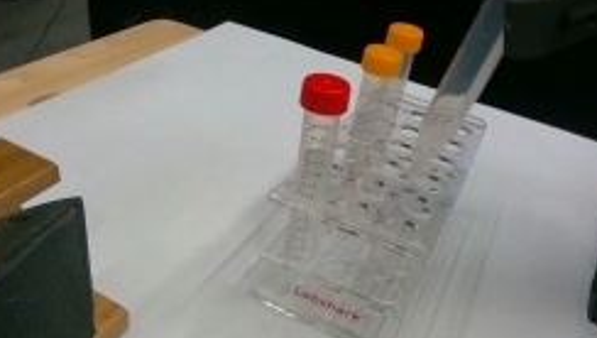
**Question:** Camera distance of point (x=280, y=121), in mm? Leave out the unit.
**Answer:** 462

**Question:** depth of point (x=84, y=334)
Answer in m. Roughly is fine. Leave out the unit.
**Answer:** 0.08

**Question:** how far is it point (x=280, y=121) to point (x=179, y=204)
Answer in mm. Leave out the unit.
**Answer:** 145

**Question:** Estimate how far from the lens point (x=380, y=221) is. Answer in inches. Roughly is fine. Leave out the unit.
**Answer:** 10

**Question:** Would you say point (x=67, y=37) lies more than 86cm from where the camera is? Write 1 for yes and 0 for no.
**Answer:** 1

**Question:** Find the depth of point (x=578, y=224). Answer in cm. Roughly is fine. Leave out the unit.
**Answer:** 40

